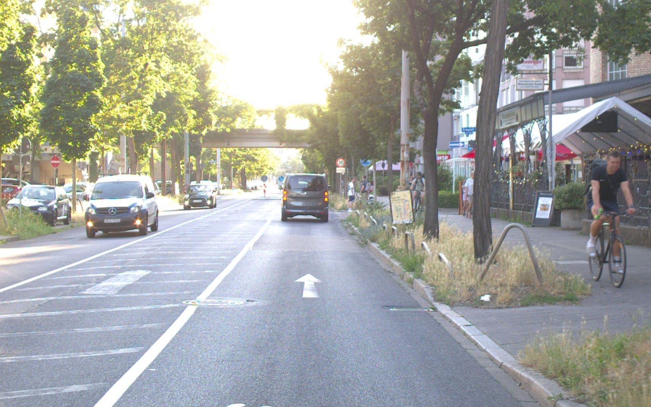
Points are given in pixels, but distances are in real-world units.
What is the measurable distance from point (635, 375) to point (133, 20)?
6650 centimetres

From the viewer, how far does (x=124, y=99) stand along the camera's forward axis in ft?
212

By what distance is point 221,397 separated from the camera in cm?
943

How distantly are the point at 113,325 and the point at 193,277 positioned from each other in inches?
279

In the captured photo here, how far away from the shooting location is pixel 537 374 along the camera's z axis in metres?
10.4

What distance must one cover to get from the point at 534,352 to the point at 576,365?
1.13m

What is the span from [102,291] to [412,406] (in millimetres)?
9971

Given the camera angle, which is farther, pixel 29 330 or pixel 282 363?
pixel 29 330

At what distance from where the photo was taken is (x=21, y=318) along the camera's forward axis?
14699mm

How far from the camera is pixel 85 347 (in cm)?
1233

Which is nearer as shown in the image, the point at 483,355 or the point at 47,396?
the point at 47,396

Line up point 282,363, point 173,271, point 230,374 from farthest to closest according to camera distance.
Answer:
point 173,271 > point 282,363 > point 230,374

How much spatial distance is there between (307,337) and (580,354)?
3.60m

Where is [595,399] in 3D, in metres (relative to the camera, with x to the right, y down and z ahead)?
(1.81, 1.31, 8.94)

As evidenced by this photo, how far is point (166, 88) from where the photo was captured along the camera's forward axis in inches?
2945

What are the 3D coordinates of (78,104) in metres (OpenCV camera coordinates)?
(-9.78, -3.87, 52.41)

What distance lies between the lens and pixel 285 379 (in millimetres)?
10330

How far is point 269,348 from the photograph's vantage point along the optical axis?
12411 mm

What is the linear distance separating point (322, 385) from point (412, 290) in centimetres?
976

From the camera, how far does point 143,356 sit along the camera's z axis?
38.1 feet

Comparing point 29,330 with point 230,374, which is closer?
point 230,374

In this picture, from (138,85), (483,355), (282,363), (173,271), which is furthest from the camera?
(138,85)

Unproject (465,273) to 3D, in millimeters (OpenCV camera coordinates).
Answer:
(1977, 975, 18806)
